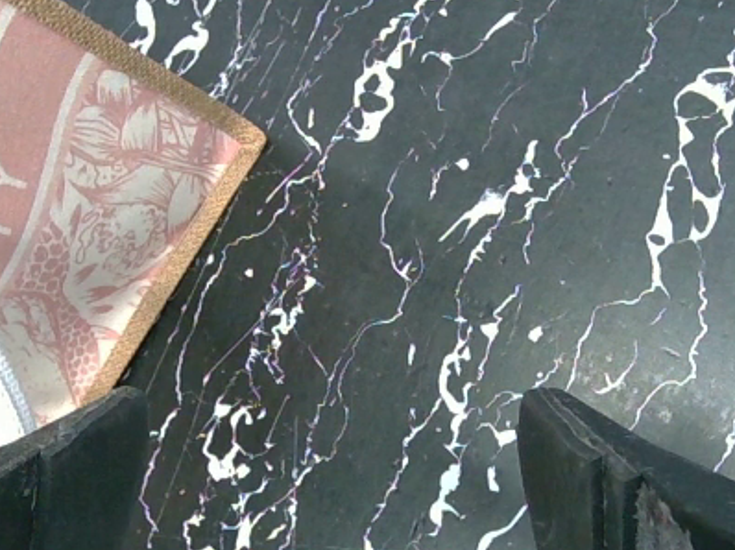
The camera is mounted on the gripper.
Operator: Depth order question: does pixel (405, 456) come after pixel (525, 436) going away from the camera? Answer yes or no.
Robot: Yes
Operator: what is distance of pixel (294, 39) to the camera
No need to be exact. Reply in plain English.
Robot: The camera is separated from pixel (294, 39) by 0.41 metres.
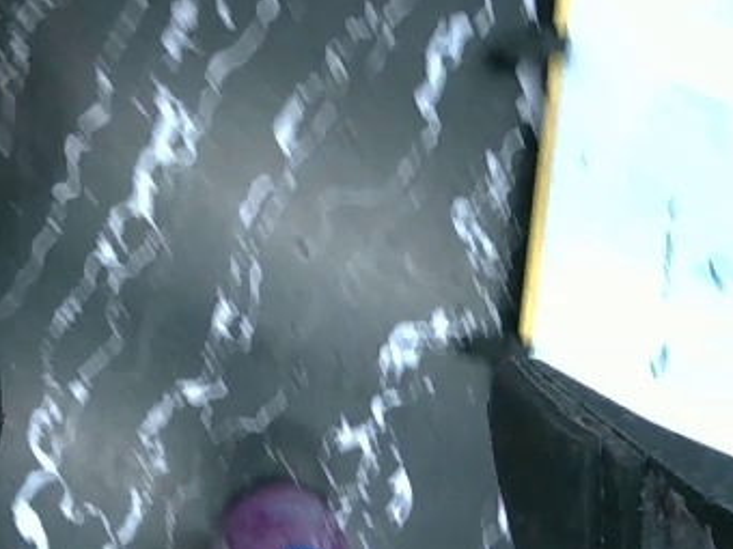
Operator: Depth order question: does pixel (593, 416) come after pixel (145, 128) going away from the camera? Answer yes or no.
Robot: No
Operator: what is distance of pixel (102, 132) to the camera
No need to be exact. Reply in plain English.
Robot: The camera is separated from pixel (102, 132) by 0.41 metres.
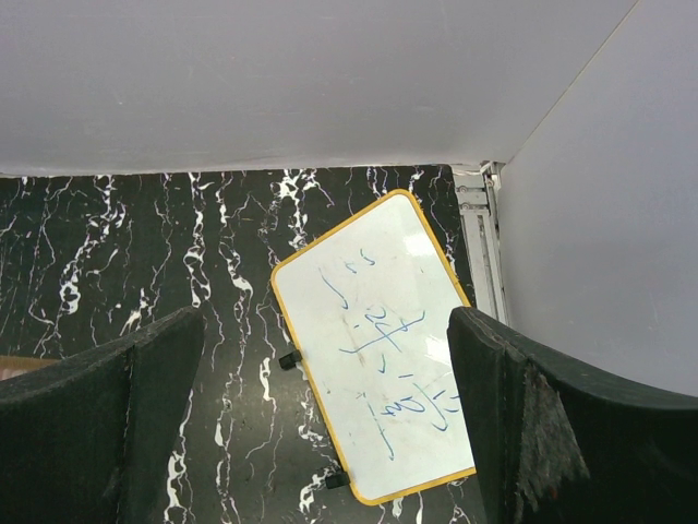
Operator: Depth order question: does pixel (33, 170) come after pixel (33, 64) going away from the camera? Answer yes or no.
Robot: Yes
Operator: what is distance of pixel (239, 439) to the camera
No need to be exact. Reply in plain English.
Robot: The camera is separated from pixel (239, 439) by 0.51 metres.
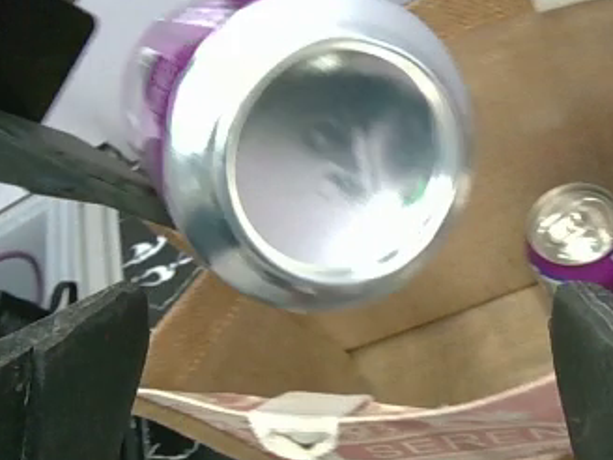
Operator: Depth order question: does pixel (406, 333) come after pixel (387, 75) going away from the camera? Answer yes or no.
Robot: Yes
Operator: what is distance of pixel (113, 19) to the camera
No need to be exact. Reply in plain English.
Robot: The camera is separated from pixel (113, 19) by 0.73 metres.
